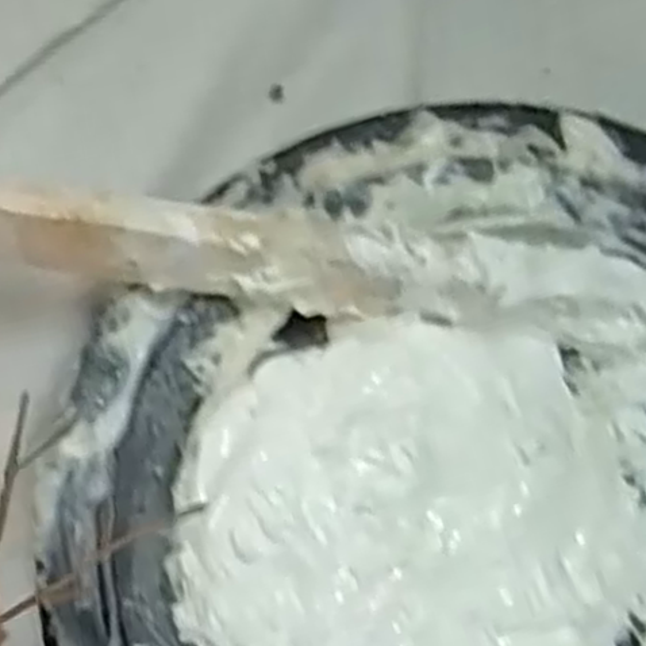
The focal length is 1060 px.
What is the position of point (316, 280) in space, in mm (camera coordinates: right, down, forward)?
(-2, -12, 312)

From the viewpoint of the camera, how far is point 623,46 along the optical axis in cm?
41.3

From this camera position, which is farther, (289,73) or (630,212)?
(289,73)

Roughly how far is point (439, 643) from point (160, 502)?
0.296ft

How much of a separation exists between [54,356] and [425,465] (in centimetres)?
13.2

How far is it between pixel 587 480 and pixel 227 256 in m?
0.127

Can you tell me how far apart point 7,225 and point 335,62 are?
6.29 inches

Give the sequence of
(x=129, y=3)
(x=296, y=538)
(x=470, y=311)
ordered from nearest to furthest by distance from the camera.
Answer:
(x=296, y=538) < (x=470, y=311) < (x=129, y=3)

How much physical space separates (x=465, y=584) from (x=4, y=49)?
25.1cm

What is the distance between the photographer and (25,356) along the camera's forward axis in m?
0.355

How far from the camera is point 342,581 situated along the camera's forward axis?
302mm

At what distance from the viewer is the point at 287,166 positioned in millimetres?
345

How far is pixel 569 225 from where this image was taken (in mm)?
348

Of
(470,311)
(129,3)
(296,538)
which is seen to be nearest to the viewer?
(296,538)

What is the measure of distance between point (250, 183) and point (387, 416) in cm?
8.9

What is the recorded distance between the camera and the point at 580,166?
349mm

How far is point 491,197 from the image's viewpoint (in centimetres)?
34.6

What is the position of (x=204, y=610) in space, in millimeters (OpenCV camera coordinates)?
(-34, 82, 296)

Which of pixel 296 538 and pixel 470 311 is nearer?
pixel 296 538

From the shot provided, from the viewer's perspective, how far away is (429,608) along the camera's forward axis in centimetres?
30.4

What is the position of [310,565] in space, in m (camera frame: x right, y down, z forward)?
(-0.004, 0.070, 0.302)

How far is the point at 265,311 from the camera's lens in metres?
0.327

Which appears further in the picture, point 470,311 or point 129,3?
point 129,3
